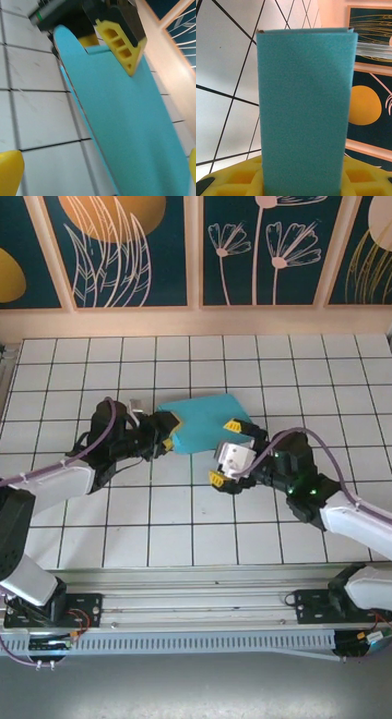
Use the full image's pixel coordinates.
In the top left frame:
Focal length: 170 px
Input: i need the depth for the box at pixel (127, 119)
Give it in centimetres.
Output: 14.1
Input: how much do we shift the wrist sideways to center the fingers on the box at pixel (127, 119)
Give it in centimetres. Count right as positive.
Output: +1.9
